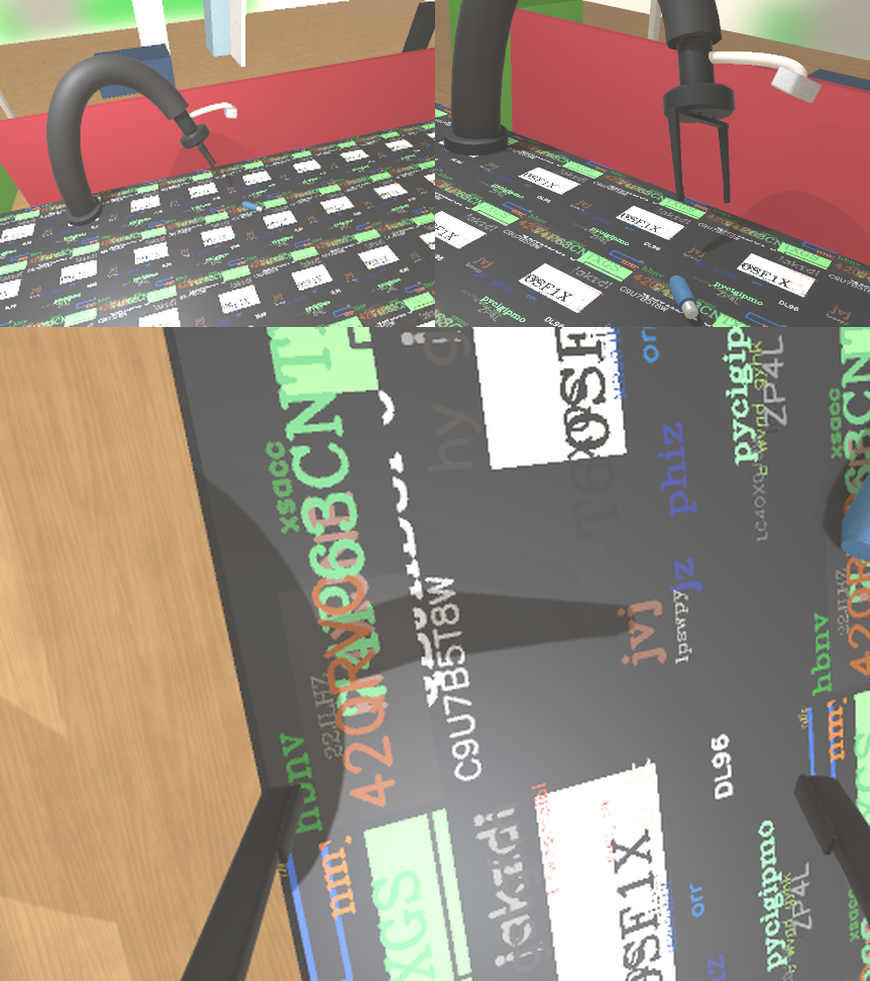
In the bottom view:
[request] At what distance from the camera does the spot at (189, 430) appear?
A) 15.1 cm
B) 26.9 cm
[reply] A)
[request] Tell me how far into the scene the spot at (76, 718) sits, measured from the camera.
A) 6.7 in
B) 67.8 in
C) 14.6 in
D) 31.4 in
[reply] D)
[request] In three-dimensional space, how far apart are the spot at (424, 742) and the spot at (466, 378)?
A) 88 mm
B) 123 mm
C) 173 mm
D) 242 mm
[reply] A)
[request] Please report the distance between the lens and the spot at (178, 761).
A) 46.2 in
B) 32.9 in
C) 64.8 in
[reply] B)
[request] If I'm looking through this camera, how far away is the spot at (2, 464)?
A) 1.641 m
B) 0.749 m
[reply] B)
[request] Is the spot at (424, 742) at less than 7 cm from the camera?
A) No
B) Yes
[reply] A)
